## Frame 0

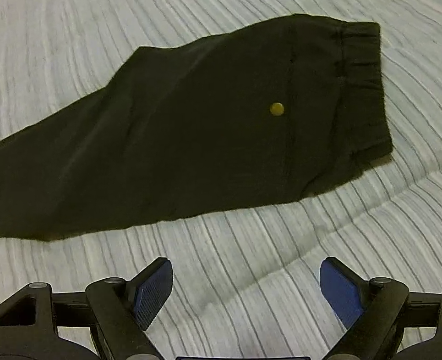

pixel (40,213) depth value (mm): 433
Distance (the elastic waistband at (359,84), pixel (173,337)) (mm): 357
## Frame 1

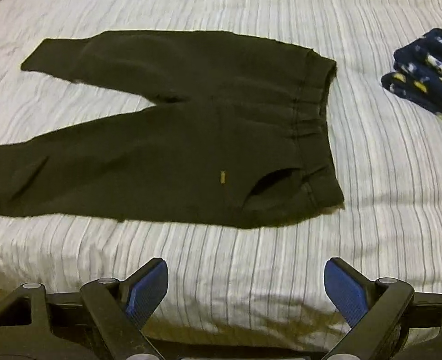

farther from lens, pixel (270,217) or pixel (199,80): pixel (199,80)
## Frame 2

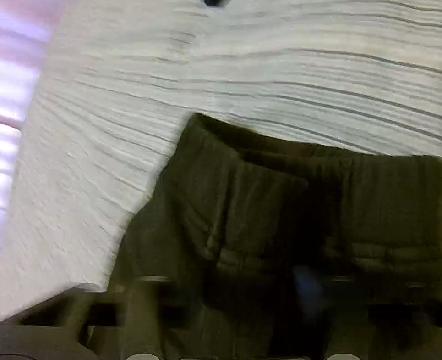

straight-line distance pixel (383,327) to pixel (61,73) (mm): 791
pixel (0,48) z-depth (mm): 1268
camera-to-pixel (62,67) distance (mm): 699
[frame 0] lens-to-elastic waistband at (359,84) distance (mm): 380
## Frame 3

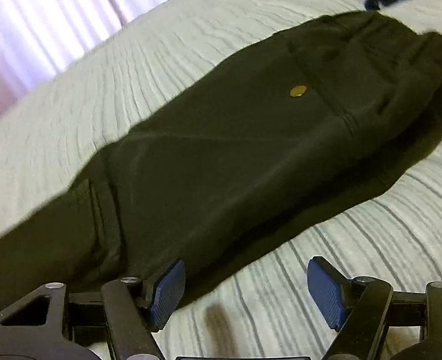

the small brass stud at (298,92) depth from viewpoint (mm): 265
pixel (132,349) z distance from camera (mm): 61
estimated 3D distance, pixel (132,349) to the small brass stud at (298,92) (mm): 244
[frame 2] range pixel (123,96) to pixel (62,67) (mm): 399
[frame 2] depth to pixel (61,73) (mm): 691
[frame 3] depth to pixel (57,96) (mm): 926
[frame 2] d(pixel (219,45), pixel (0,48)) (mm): 1501
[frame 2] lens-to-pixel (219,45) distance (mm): 300
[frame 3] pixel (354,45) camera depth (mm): 261
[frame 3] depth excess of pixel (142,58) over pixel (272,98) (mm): 451
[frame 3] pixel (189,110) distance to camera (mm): 318
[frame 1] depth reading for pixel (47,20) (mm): 977
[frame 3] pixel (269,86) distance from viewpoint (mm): 285
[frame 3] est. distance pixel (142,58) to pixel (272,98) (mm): 545
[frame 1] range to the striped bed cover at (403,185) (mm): 427
